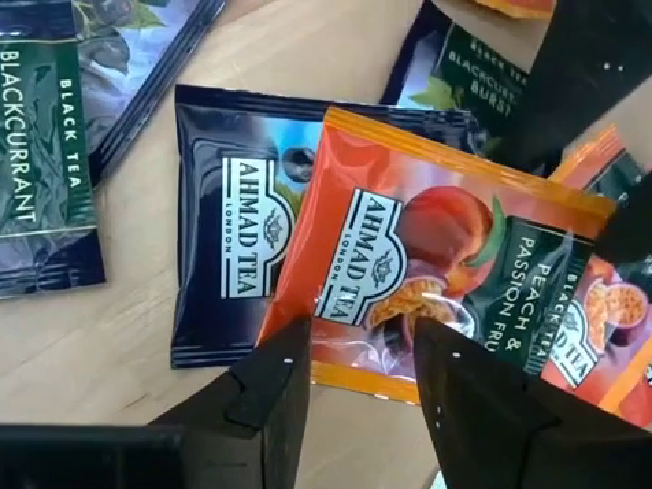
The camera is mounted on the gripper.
gripper right or left of the orange peach tea packet at pixel column 636, row 299?
left
Is the orange peach tea packet at pixel column 636, row 299 to the left or right of the orange-red packet at pixel column 441, row 237 in the image?
right
